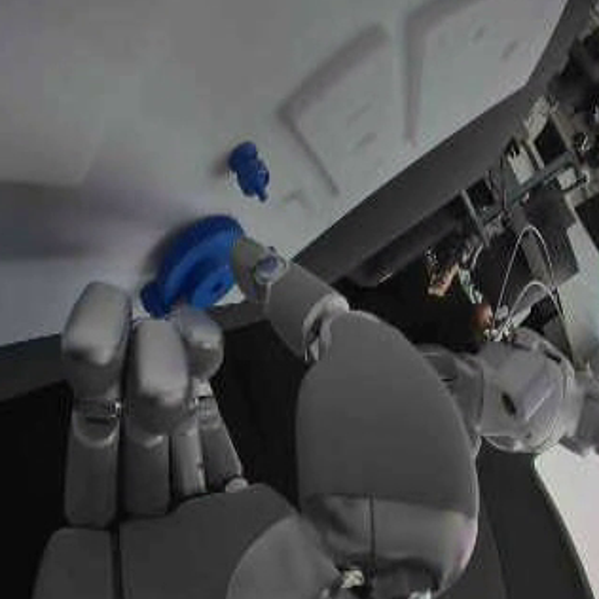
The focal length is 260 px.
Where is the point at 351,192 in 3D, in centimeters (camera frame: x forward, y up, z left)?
(21.4, 7.3, -4.6)

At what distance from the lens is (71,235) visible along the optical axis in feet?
0.245

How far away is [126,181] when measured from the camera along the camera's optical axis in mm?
77

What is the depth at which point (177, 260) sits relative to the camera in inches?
4.73

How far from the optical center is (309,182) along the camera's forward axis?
0.539 feet

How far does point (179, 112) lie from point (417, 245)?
1.388 metres

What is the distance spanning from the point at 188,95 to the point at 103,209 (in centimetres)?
4.9

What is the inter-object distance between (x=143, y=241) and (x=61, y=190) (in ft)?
0.174

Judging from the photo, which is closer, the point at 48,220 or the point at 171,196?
the point at 48,220

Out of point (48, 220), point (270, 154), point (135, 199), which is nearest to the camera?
point (48, 220)

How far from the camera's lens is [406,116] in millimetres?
144

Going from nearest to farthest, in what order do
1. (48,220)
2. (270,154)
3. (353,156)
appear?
(48,220)
(270,154)
(353,156)

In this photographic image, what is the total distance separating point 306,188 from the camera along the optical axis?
16.7 centimetres

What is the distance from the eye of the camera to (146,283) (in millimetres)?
143

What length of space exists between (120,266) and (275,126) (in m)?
0.096

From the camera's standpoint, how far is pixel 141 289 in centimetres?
14.4

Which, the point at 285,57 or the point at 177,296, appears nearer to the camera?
the point at 285,57

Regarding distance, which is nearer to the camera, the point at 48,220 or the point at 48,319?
the point at 48,220

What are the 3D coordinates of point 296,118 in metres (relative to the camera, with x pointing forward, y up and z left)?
(0.097, 0.060, -0.001)

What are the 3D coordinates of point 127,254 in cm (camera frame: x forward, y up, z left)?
(11.0, 2.1, 8.6)

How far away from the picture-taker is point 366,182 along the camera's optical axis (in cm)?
21.0

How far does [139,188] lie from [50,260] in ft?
0.157

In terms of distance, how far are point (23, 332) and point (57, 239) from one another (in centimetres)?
6.9
